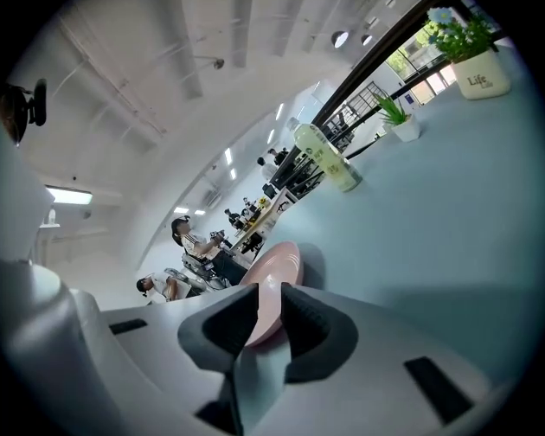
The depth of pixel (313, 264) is 21.9 cm.
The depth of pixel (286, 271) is 26.0 cm.
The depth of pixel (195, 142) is 211.5 cm.
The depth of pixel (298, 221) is 42.3 cm.
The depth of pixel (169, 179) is 204.7 cm.
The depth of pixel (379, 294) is 9.7 cm.
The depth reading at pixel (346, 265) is 15.9 cm.
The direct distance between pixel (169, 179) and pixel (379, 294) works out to 293.4 cm.
